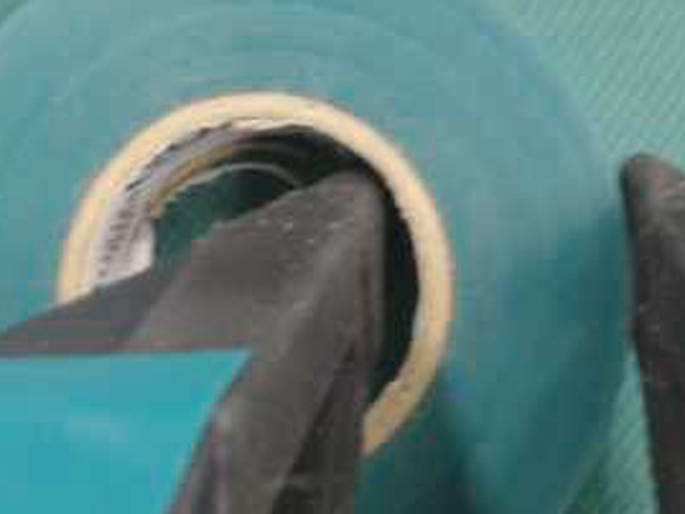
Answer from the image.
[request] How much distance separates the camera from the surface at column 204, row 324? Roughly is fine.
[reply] 12cm
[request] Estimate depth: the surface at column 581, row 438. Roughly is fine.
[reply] 14cm
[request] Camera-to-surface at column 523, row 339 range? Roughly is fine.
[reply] 14cm
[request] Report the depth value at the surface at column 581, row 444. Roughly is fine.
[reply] 14cm
